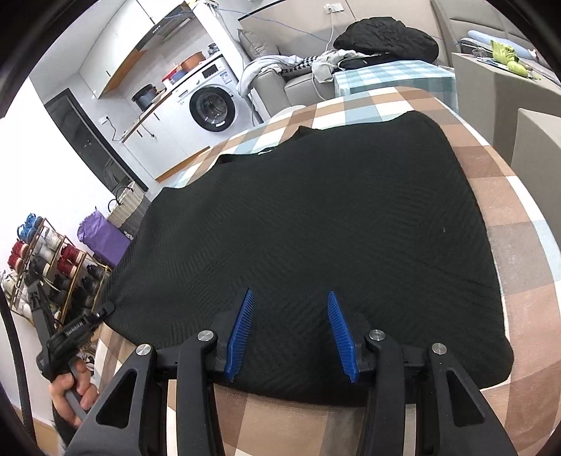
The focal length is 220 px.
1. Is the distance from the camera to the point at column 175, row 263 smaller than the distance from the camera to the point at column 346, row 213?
No
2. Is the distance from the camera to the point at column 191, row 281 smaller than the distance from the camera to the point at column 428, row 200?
No
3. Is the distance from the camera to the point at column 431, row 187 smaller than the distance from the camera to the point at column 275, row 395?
No
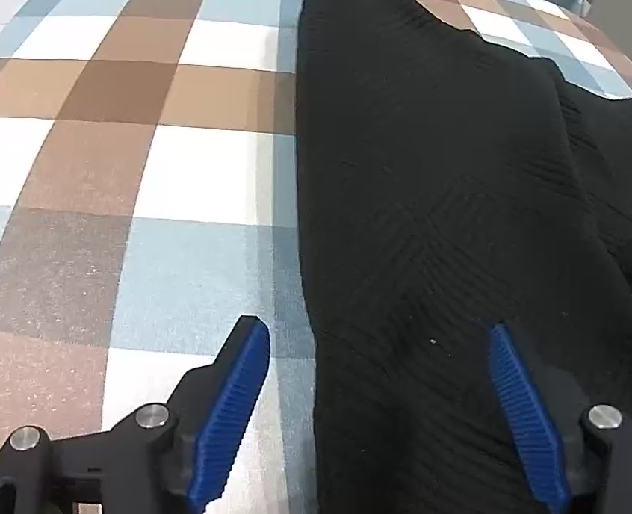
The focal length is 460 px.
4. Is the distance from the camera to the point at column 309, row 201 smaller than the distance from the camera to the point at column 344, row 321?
No
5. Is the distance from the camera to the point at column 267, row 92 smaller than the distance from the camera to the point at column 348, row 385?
No
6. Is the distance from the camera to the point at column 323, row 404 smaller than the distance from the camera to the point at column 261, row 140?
Yes
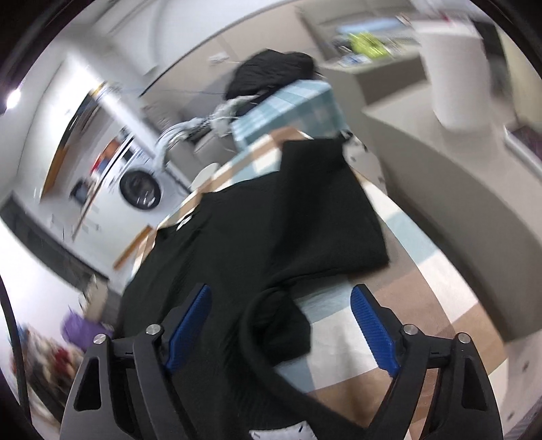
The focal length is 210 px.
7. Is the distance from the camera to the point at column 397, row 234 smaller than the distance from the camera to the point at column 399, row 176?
Yes
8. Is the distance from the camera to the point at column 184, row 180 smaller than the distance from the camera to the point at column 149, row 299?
No
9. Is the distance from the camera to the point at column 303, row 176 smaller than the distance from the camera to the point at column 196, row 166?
Yes
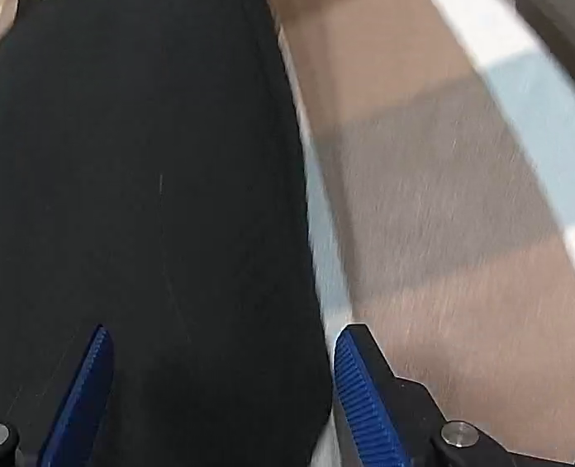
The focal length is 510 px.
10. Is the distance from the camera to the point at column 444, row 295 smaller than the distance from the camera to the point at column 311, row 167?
Yes
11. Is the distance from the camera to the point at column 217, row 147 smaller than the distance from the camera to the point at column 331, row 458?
No
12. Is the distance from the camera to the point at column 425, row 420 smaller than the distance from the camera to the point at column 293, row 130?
Yes
